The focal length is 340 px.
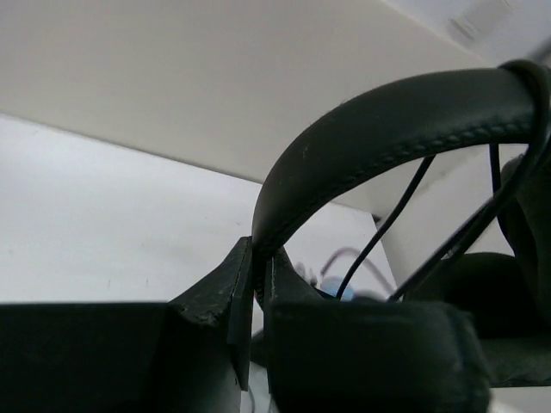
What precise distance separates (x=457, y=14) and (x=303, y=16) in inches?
11.57

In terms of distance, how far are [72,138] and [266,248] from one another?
28.74 inches

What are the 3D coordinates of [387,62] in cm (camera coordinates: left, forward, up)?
(-21.9, 65.5, 28.8)

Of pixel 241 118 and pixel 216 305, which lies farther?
pixel 241 118

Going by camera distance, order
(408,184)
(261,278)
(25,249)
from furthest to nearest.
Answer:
(408,184) > (25,249) > (261,278)

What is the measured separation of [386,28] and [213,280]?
0.642 metres

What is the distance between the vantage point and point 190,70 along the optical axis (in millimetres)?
619

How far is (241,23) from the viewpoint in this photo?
557 mm

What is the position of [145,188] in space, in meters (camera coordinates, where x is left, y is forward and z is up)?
(0.282, 0.728, 0.045)

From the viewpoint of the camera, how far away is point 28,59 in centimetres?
56.2

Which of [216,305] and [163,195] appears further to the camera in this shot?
[163,195]

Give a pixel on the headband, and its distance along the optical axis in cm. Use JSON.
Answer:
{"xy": [370, 128], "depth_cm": 9.3}

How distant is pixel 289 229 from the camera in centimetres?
10.7

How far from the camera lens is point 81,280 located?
0.562 metres

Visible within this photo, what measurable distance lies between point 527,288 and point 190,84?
626 millimetres

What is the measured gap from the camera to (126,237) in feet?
2.120

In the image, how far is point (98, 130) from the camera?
709 mm

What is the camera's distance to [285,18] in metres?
0.559
